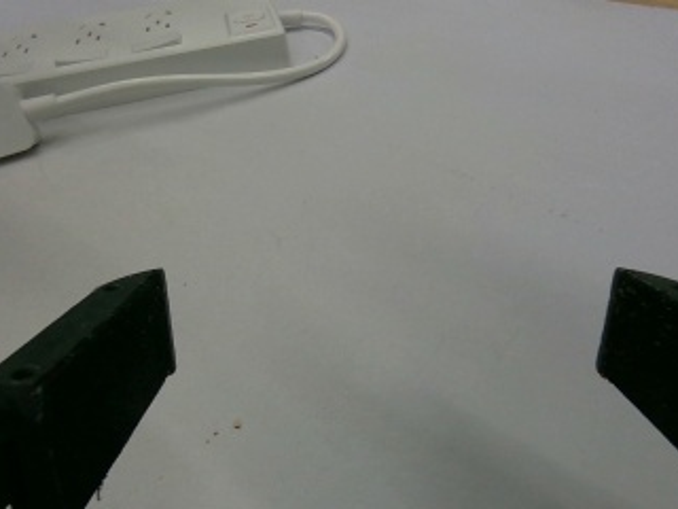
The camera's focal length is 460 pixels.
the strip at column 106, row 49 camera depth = 27.6 centimetres
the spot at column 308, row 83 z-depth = 27.8 centimetres
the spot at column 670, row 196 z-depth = 18.9 centimetres
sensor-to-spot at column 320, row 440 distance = 13.4 centimetres
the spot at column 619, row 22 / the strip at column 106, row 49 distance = 32.7 centimetres
